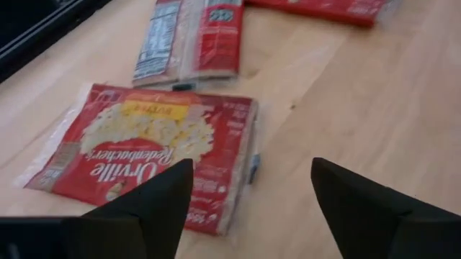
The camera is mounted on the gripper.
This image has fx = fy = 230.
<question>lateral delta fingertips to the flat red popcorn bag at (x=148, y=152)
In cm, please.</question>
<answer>Should be 7.3 centimeters to the left.</answer>
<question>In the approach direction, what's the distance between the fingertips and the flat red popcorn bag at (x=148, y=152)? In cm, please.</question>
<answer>Around 6.0 centimeters to go.</answer>
